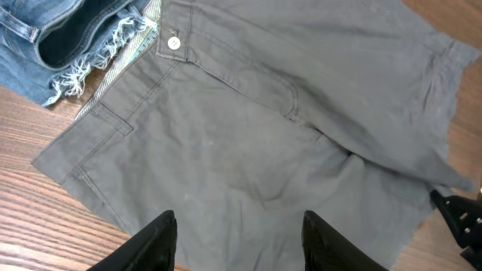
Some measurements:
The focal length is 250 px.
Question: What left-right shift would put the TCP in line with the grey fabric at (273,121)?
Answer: 4.5 cm to the right.

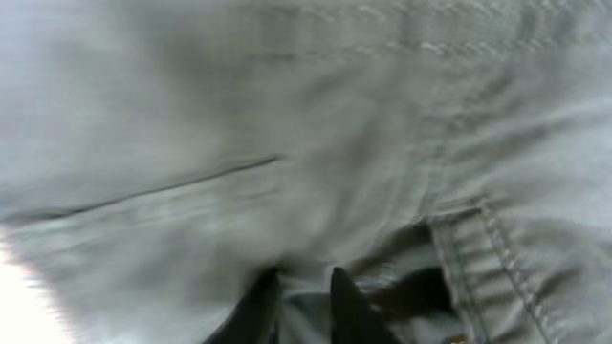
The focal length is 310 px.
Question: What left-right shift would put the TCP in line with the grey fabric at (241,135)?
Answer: 1.8 cm to the left.

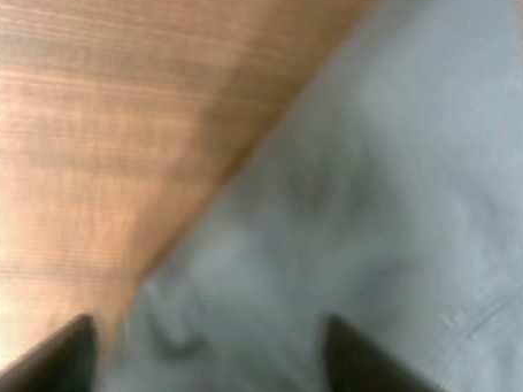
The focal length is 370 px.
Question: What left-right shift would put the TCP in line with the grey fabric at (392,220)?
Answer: 10.7 cm to the right.

